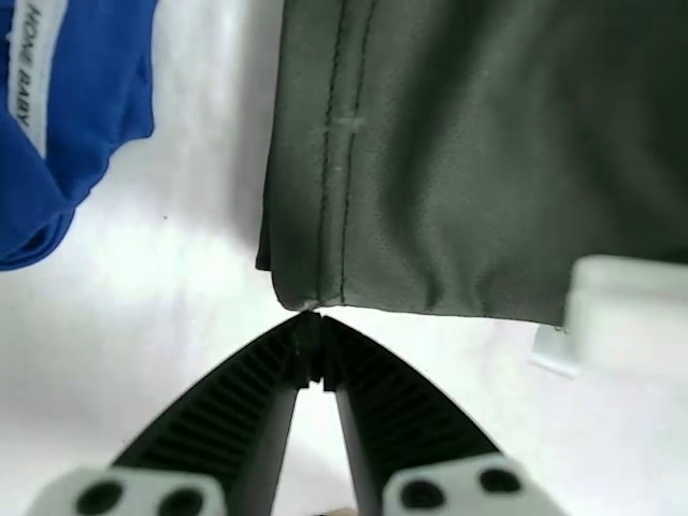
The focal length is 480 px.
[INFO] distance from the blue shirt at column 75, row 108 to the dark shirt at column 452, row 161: 3.6 in
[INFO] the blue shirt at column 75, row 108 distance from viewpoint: 4.5 in
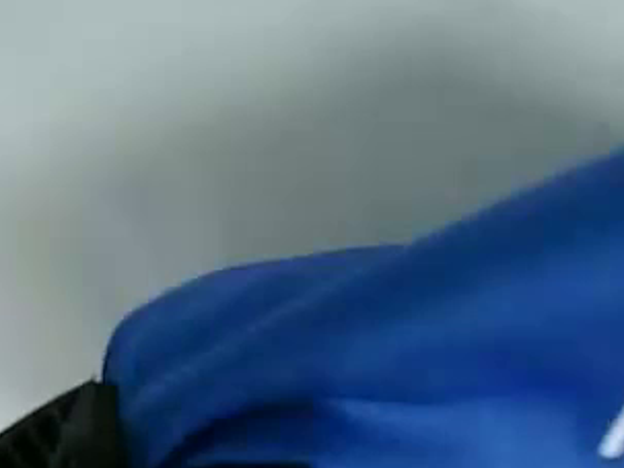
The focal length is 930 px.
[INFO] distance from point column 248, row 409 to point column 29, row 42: 4.4 in
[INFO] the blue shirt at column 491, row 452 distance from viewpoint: 5.1 in
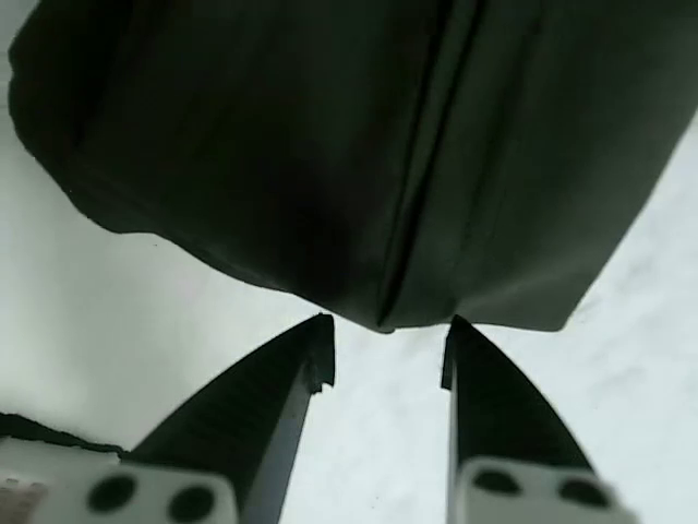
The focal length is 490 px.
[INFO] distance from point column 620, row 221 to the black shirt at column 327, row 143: 3.3 in
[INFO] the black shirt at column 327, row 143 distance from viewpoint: 5.2 in
